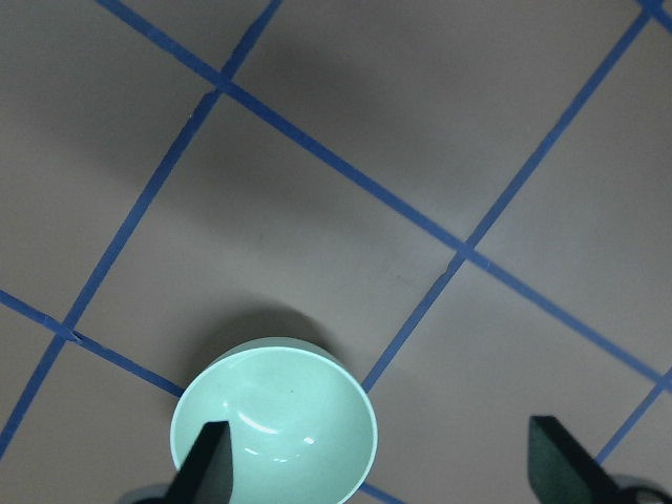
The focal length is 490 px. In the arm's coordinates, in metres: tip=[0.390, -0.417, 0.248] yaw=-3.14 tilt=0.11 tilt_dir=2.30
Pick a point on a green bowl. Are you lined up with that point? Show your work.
Green bowl: at (299, 415)
Where the gripper would land: (334, 266)
Gap right in the picture ≈ -0.032 m
Gap up in the picture ≈ -0.127 m
Picture right, in the arm's axes = (cos(yaw), sin(yaw)) = (cos(-3.14), sin(-3.14)) = (-1.000, -0.002)
Picture up, in the arm's axes = (-sin(yaw), cos(yaw)) = (0.002, -1.000)
Move = gap right × picture right + gap up × picture up = -0.032 × (-1.000, -0.002) + (-0.127) × (0.002, -1.000) = (0.032, 0.127) m
Goal = tip + move = (0.390, -0.417) + (0.032, 0.127) = (0.422, -0.290) m
Length of the move = √(0.032² + 0.127²) = 0.131 m
Lined up (within 0.02 m)? 0.131 ≥ 0.02, so no
